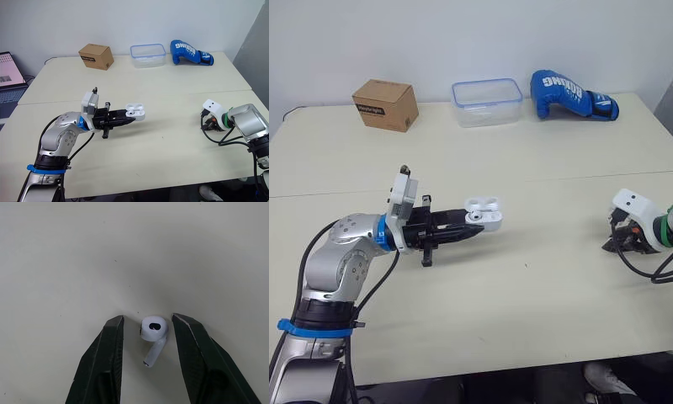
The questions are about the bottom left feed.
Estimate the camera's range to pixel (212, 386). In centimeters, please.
about 6.0 centimeters
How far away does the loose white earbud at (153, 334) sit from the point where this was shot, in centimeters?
about 9.4 centimeters
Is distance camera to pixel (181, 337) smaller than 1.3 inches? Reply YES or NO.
NO
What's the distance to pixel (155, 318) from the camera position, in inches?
about 3.8 inches
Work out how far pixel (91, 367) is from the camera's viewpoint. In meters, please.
about 0.061 meters
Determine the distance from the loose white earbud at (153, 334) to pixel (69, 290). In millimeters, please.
about 58 millimeters
